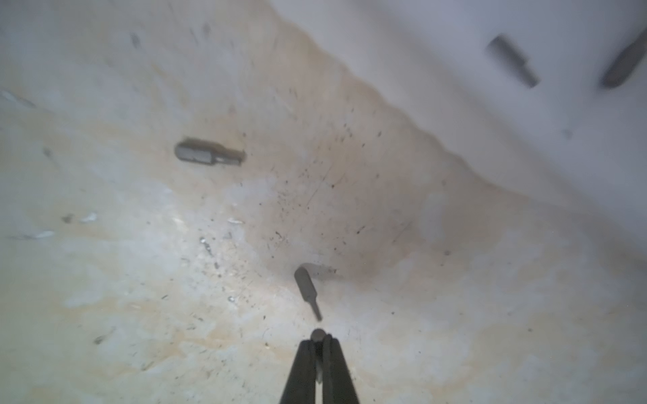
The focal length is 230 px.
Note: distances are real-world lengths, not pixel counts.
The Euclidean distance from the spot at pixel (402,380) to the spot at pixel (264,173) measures 143 mm.
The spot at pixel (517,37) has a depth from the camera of 90 mm.
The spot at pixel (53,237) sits 100 mm from the camera.
